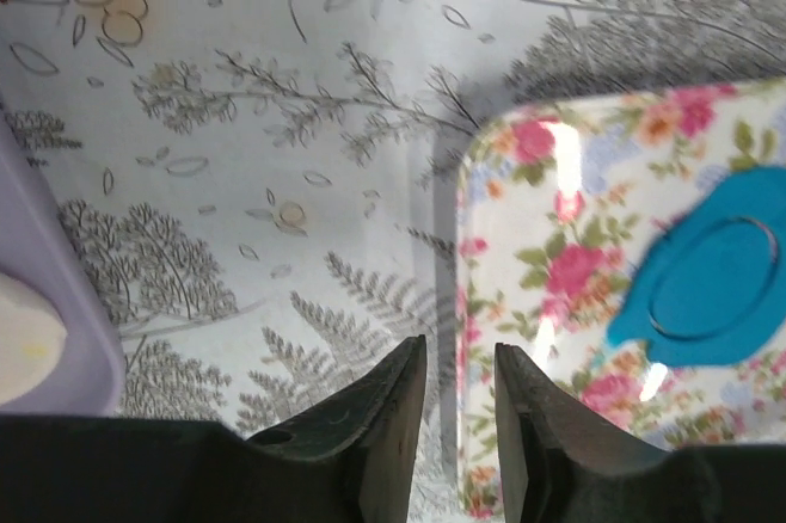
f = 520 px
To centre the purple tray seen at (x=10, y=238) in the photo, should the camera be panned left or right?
left
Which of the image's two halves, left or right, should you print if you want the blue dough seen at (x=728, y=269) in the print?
right
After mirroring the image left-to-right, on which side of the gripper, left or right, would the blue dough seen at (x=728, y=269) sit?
left
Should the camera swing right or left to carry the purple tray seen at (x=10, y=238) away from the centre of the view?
right
